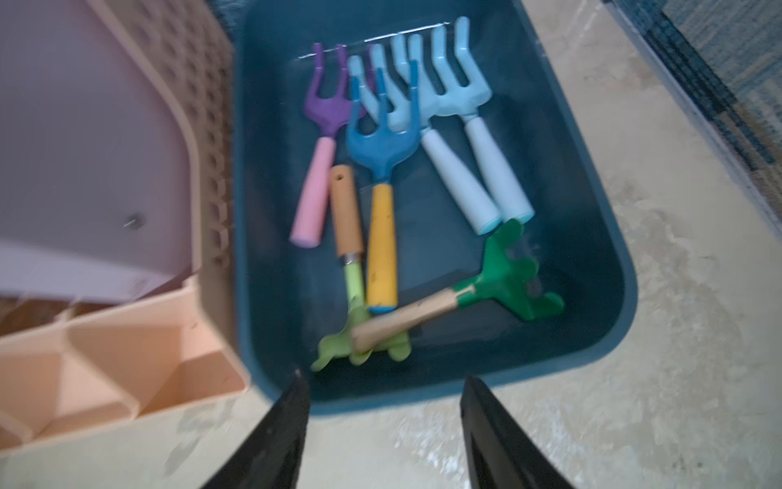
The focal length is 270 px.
### Keeping the peach file holder at (93, 371) where it is, which way must the yellow handle at (381, 255) be moved to reach it, right or left?
(1) right
(2) left
2

### Relative to the pink handle at (313, 199), which way is the peach file holder at (93, 371) in the photo: right or left?
(1) left
(2) right
1

### vertically in the picture, does the peach file holder at (93, 371) go down or up to reach the yellow handle at (381, 255)?
(1) down
(2) up
2

### The pink handle at (313, 199) won't move. To reach it, does the peach file holder at (93, 371) go up or down in the image?
(1) down
(2) up
2

### Would a 20 mm advance of the gripper leave its fingertips short of the spot where they're even with the peach file holder at (93, 371)?
(1) Yes
(2) No
1

